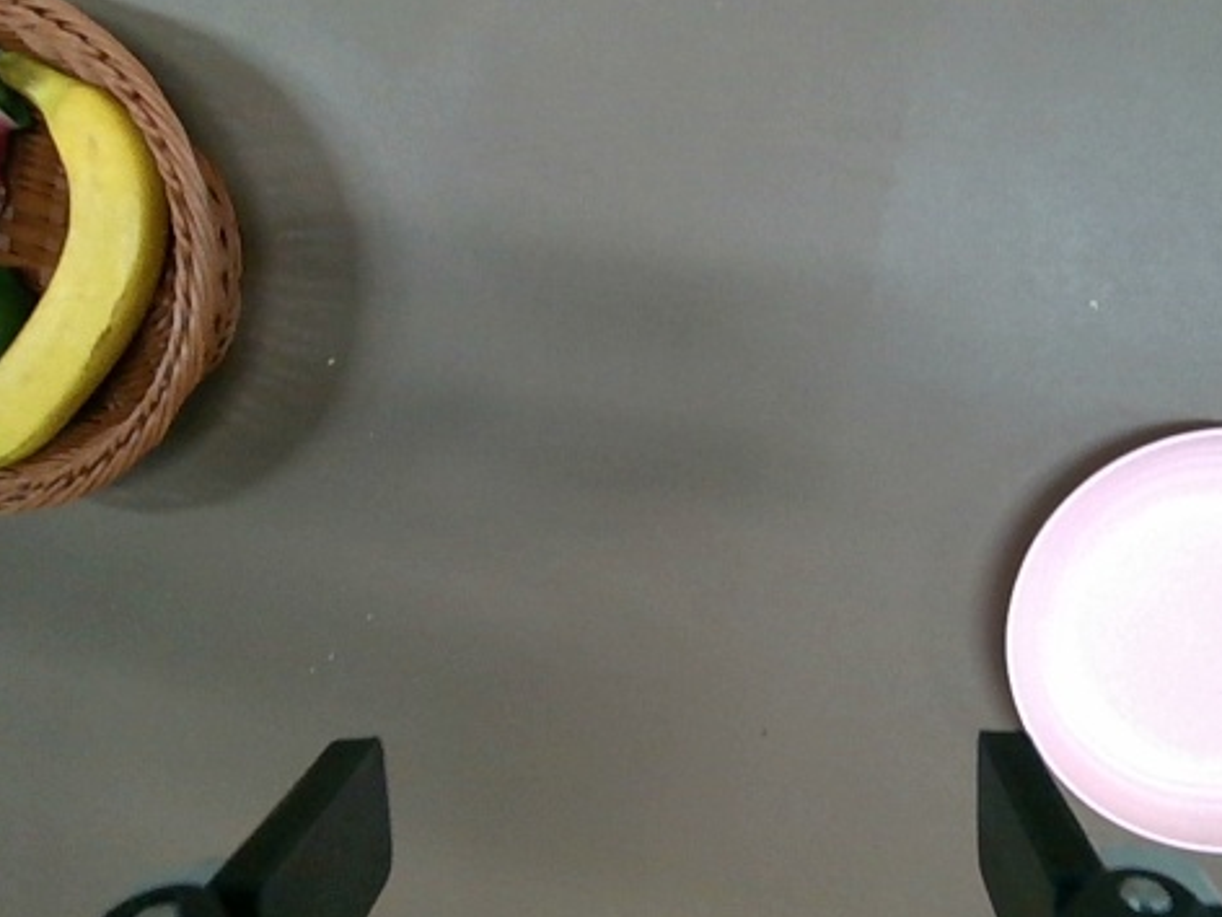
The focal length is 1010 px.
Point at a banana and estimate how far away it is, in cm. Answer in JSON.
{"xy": [89, 312], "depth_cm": 46.4}
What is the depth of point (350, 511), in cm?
51.8
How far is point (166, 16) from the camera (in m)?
0.499
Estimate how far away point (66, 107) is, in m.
0.456
